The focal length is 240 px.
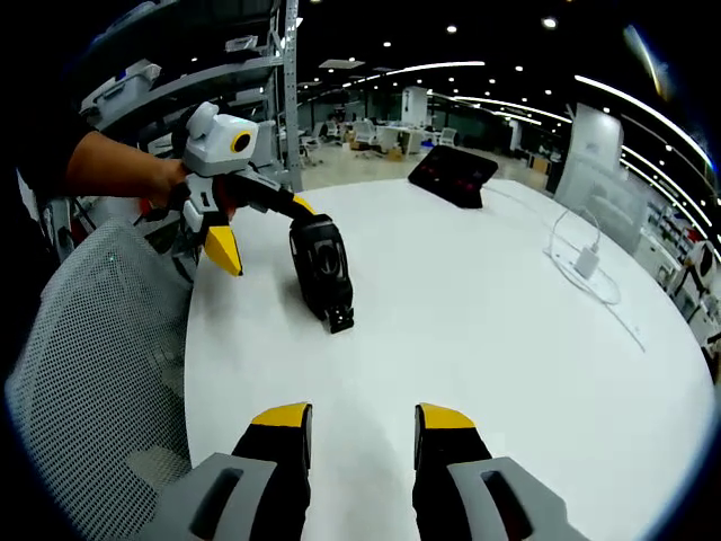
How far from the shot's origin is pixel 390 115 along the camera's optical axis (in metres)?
4.654

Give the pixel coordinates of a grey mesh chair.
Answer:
(91, 373)

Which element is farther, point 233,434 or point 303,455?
point 233,434

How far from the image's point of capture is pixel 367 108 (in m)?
4.557

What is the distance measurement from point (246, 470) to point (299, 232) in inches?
8.03

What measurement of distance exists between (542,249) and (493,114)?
6.009 meters

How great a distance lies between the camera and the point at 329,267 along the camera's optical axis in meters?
0.220

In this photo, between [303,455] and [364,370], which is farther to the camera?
[364,370]

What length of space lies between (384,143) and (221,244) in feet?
13.127

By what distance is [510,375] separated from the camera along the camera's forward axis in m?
0.177

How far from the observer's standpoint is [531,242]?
348 mm

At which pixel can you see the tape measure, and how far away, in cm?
(321,272), 21.9 cm

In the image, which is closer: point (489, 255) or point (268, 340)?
point (268, 340)

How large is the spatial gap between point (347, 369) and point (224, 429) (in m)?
0.118

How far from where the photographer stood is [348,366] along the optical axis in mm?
192

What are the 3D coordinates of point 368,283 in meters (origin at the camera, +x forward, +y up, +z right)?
(0.269, 0.003, 0.006)

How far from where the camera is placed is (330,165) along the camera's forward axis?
309.0 cm

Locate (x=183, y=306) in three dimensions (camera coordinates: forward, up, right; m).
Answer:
(0.258, -0.027, -0.248)

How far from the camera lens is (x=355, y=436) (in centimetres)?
14.8
